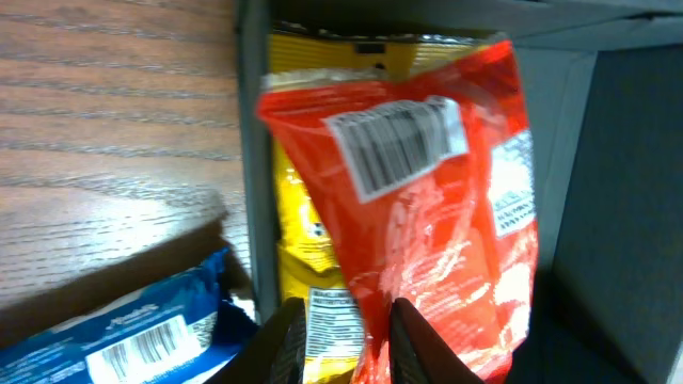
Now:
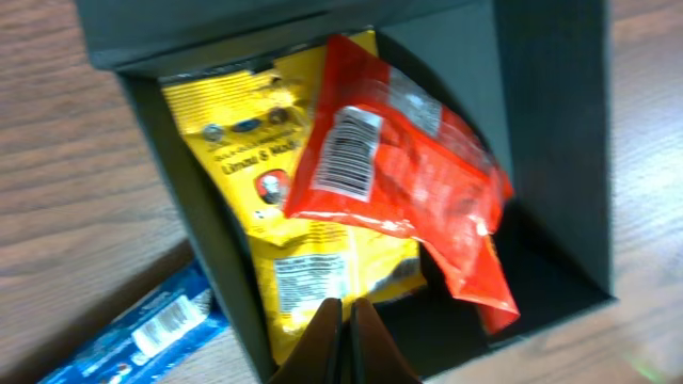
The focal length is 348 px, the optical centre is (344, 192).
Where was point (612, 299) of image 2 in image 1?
out of view
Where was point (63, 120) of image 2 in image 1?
[64, 28]
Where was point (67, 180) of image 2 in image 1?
[41, 115]
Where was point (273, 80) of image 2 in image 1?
[375, 66]
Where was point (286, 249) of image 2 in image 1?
[327, 277]
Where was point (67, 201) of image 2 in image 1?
[32, 143]
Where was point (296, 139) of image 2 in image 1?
hidden
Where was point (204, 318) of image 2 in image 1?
[201, 352]
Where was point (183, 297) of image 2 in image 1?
[178, 317]
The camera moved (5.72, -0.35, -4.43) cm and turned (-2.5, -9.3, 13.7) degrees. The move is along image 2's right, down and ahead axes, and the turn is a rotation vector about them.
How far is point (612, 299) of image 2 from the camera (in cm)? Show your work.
Match in image 1: out of view, so can't triangulate
Estimated depth: about 19.0 cm
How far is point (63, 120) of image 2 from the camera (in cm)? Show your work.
Match in image 1: (64, 28)
Lens distortion: small
With the camera's turn undone = (64, 28) rotated by (2.5, 9.3, -13.7) degrees = (115, 87)
Shift in x = 115 - 63 = 52 px
Pixels from centre = 115 - 344 = -229 px
Depth = (focal length * move right - pixels from centre * move ahead) / shift = (348 * 5.72 - (-229) * (-4.43)) / 52 = (1990.56 - 1014.47) / 52 = 976.09 / 52 = 18.8 cm
